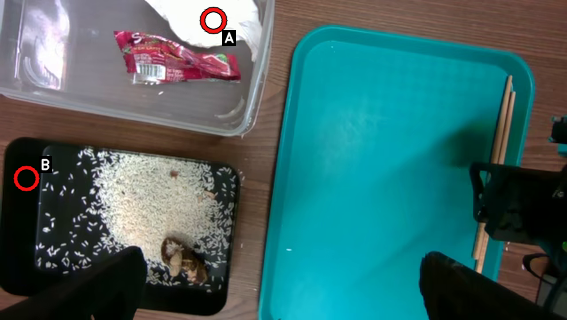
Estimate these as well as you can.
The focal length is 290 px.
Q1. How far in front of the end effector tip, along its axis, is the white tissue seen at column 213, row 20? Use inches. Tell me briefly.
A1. 11.1 in in the pointing direction.

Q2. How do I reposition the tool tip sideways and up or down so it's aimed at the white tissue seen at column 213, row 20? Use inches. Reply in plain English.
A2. 3.1 in left and 2.8 in up to line up with the white tissue seen at column 213, row 20.

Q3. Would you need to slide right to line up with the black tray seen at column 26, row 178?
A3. no

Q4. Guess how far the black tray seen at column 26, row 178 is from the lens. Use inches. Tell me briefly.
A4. Approximately 13.8 in.

